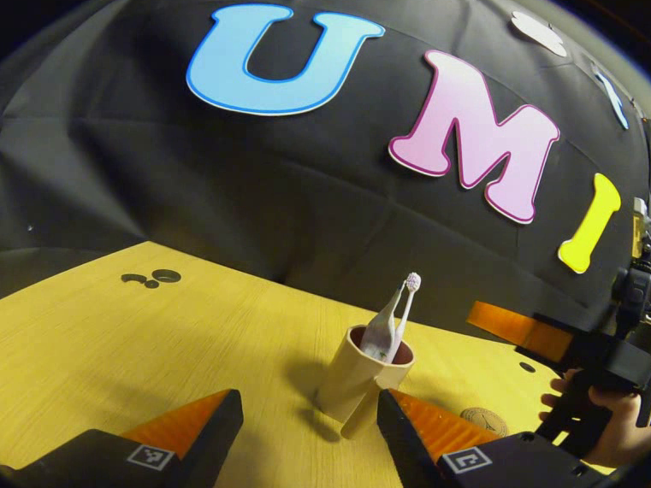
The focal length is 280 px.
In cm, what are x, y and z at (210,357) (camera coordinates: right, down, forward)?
(-13.0, 14.4, 26.6)

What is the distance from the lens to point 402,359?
25.2 cm

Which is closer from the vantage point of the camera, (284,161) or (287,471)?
(287,471)

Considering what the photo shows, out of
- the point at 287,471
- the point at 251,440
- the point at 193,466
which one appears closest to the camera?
the point at 193,466

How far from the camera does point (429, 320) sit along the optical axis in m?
0.562

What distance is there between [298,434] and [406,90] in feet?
1.899

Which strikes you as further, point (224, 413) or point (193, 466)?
point (224, 413)

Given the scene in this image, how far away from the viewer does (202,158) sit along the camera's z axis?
445mm

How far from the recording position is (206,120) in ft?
1.362

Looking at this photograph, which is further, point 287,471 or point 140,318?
point 140,318

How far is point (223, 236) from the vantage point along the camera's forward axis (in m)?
0.511

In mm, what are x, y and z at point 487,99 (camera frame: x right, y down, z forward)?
(319, -336, 400)

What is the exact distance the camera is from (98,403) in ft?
0.442

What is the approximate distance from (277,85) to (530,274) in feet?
2.282

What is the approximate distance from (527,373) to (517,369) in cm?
3.8

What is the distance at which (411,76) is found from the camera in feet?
1.287

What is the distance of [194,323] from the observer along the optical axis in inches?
12.54

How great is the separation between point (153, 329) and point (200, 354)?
0.073m

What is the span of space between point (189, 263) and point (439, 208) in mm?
493

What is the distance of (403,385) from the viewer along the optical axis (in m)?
0.315

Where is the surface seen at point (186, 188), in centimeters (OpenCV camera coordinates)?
(-26.2, -12.8, 47.0)

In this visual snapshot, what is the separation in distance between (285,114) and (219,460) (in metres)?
0.490

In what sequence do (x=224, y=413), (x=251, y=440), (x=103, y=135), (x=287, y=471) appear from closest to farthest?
(x=224, y=413)
(x=287, y=471)
(x=251, y=440)
(x=103, y=135)
